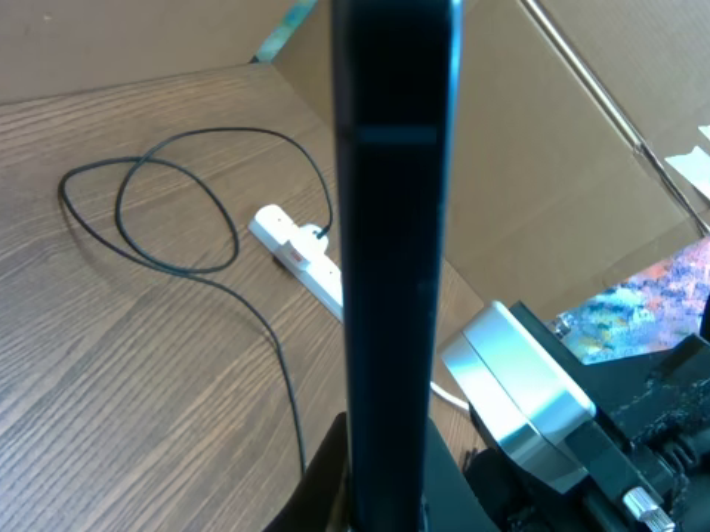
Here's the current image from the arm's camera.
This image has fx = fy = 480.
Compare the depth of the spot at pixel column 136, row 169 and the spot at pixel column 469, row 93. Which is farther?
That would be the spot at pixel column 469, row 93.
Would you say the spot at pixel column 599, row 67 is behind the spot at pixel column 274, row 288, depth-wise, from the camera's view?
Yes.
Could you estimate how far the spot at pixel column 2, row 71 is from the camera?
The camera is 0.516m from the spot at pixel column 2, row 71.
